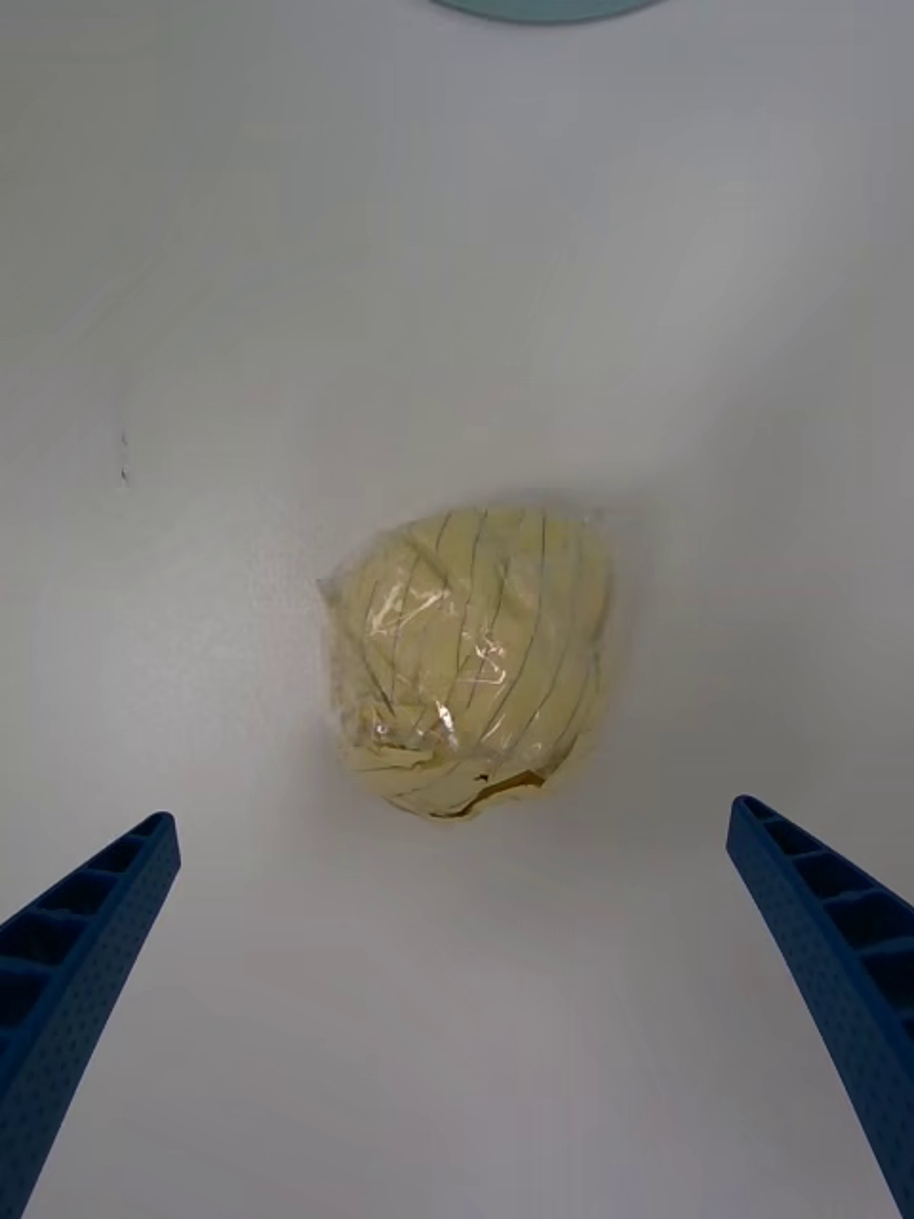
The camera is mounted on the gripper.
Question: I'm wondering whether the trash is less wide than 10 centimetres.
Answer: Yes

